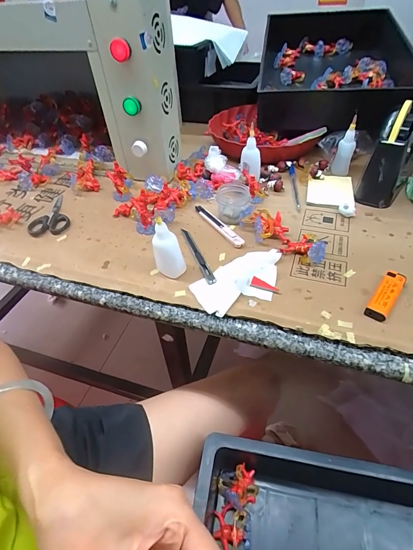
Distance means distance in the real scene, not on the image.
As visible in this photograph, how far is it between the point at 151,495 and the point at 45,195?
0.61 metres

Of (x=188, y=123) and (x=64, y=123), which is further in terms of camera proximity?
(x=188, y=123)

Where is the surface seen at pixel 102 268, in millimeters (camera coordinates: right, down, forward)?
(-151, -9, 450)

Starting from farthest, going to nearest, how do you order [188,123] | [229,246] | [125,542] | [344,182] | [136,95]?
[188,123]
[344,182]
[136,95]
[229,246]
[125,542]

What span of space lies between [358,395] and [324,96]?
2.934 feet

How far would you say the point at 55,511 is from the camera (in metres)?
0.17

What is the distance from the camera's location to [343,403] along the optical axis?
3.301ft

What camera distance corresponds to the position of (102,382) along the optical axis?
965 mm

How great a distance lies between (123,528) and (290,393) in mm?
1004

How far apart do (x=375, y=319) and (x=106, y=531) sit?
322 millimetres

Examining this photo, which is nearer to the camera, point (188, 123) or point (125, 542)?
point (125, 542)

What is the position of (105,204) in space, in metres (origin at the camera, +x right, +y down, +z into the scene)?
(-0.194, -0.136, 0.598)

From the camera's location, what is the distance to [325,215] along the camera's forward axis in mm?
516

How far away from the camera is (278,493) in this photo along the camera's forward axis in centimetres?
45.8

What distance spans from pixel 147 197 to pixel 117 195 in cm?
10.1

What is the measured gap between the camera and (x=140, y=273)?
17.14 inches

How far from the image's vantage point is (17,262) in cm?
48.3

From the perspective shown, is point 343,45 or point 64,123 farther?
point 343,45

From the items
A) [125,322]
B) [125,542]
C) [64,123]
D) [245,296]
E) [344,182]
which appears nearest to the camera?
[125,542]

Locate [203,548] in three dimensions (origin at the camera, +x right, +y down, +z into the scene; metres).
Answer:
(-0.002, 0.148, 0.168)

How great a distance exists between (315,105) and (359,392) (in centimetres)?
88.1

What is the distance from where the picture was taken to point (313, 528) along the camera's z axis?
0.43 meters

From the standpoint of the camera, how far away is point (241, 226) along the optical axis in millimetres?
497
